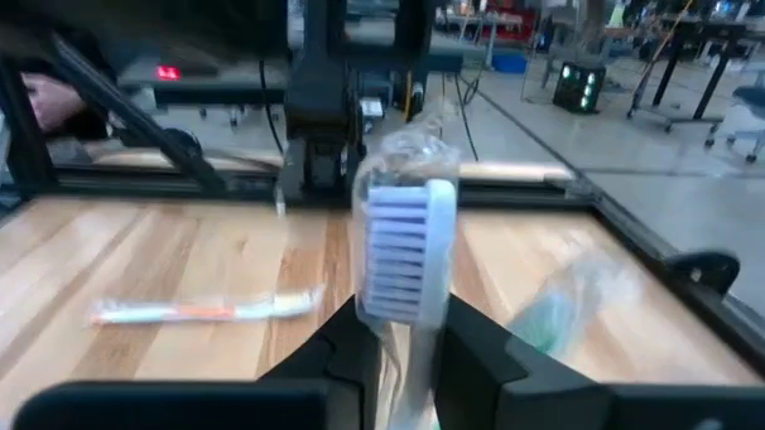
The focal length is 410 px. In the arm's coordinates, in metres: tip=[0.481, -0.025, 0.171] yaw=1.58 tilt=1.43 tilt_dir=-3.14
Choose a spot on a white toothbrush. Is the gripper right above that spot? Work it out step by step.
White toothbrush: pixel (403, 273)
Going straight down, the gripper lands: below the image
Gap right in the image ≈ -0.003 m
Gap up in the image ≈ -0.021 m (as if seen from straight overhead; perspective puts the point's pixel above the landing spot)
Image right, in the arm's axes = (cos(yaw), sin(yaw)) = (cos(1.58), sin(1.58)) = (-0.009, 1.000)
Image up, in the arm's axes = (-sin(yaw), cos(yaw)) = (-1.000, -0.009)
Move = gap right × image right + gap up × image up = -0.003 × (-0.009, 1.000) + (-0.021) × (-1.000, -0.009) = (0.021, -0.003) m
Goal = tip + move = (0.481, -0.025) + (0.021, -0.003) = (0.502, -0.028) m
Distance to move = √(0.021² + (-0.003)²) = 0.021 m
Lined up (within 0.02 m)? 0.021 ≥ 0.02, so no
